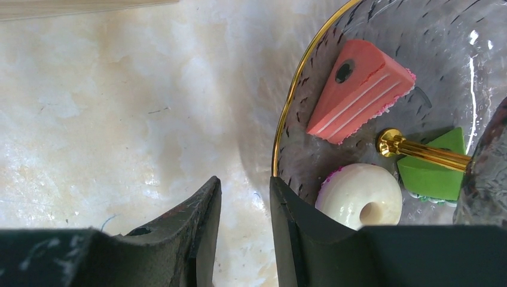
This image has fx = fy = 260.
Operator: Measure the sideways offset of the white sweet from the jaws.
[A] 0.08 m to the right
[B] 0.08 m to the left
Robot: [A]
Operator: gripper pushed 0.09 m where it points... still short of the gold post?
[A] No
[B] Yes
Robot: [A]
Operator: Tell me how far into the scene the white sweet sits, measured from the camera.
[A] 0.19 m
[B] 0.10 m
Robot: [A]
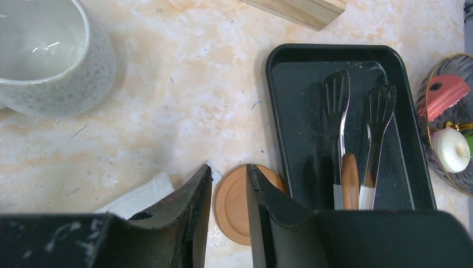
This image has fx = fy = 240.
Operator: Measure the sideways offset of the mug at pixel (58, 63) from the jaws.
[A] 0.17 m to the left
[B] 0.17 m to the right
Robot: [A]
Operator: gripper pushed 0.05 m where it points... still short of the mug at pixel (58, 63)?
[A] No
[B] Yes
Robot: [B]
Operator: Tell me how far into the scene the wooden coaster at pixel (230, 204) sits, measured from the camera.
[A] 0.15 m
[B] 0.27 m
Robot: [B]
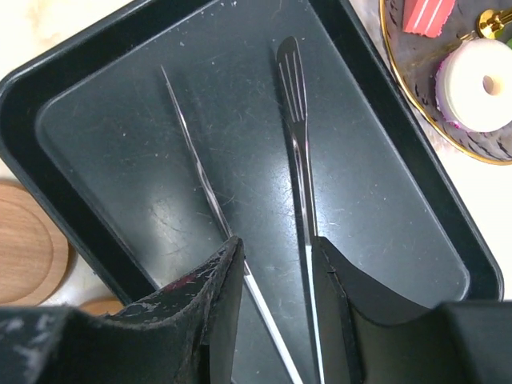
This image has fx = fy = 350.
Operator: Measure the sideways offset of the wooden coaster at pixel (10, 248) from the jaws.
[A] 0.18 m to the right
[B] 0.18 m to the left
Robot: [B]
Operator: gripper pushed 0.02 m where it points... still short of the wooden coaster at pixel (10, 248)?
[A] Yes
[B] No
Robot: [A]
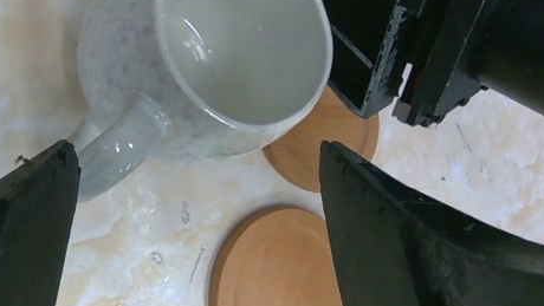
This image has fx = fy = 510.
Operator: Measure the sideways offset of the mug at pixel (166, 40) from the jaws. (Unit: m) No need to be exact.
Robot: 0.01 m to the left
Operator: gripper pushed 0.08 m where it points... still short of the mug?
[A] No
[B] Yes
Robot: [A]
